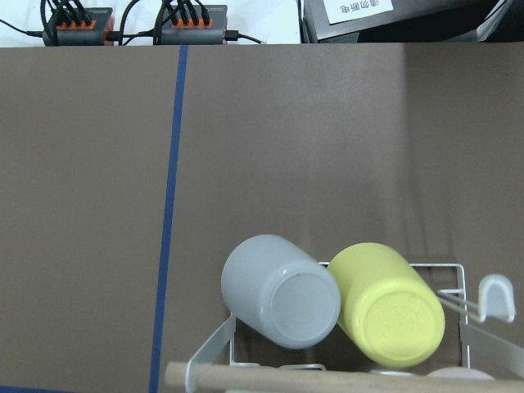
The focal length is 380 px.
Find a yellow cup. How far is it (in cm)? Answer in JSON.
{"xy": [391, 314], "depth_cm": 23.1}
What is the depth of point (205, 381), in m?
0.223
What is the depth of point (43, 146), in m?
0.443
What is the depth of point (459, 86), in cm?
40.5
